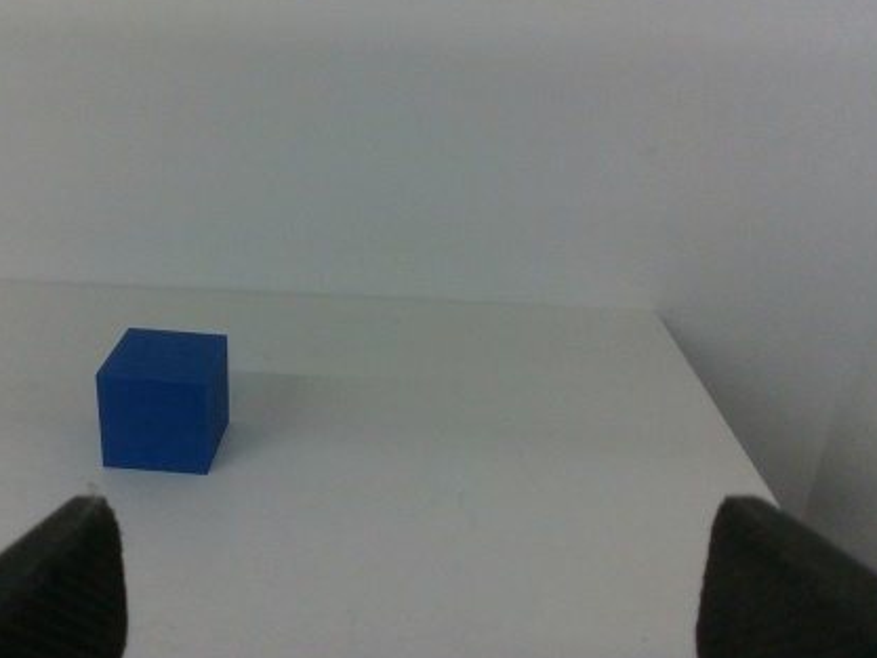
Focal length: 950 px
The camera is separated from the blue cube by 17.4 inches.
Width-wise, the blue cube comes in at 2.5 inches.
